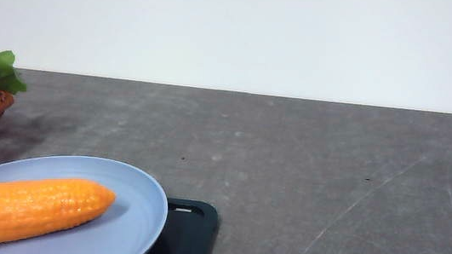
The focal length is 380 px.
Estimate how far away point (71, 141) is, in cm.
49.1
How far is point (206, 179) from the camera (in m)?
0.43
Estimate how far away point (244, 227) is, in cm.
36.4
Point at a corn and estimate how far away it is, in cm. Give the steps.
Pixel: (12, 210)
Endpoints: (40, 180), (44, 233)
Size in pixels = sqrt((44 - 40)^2 + (233 - 180)^2) = 53 px
True size: about 4.3 cm
Depth = focal length * true size / size in pixels = 380 * 4.3 / 53 = 30.8 cm
